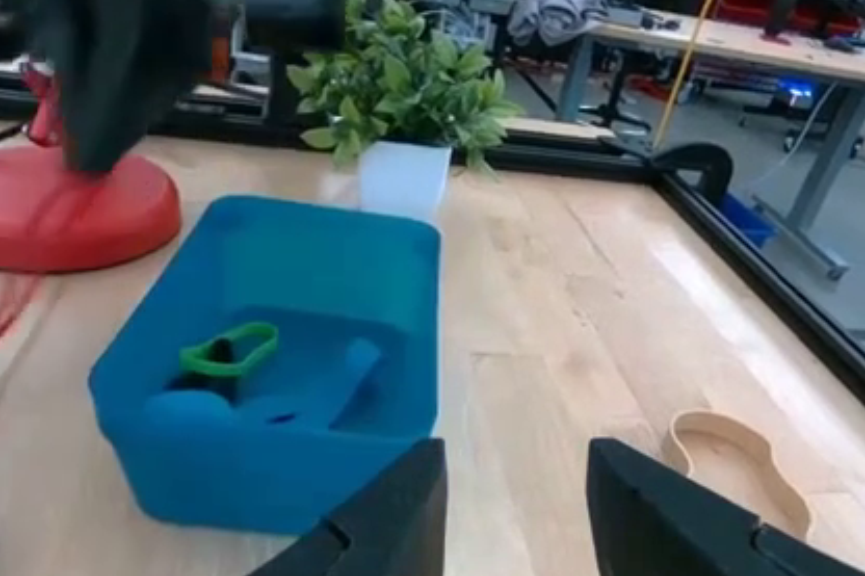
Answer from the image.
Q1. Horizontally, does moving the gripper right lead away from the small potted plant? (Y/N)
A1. Y.

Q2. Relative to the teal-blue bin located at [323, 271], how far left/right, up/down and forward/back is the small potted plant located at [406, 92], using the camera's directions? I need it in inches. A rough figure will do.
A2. 2 in right / 5 in up / 2 in forward.

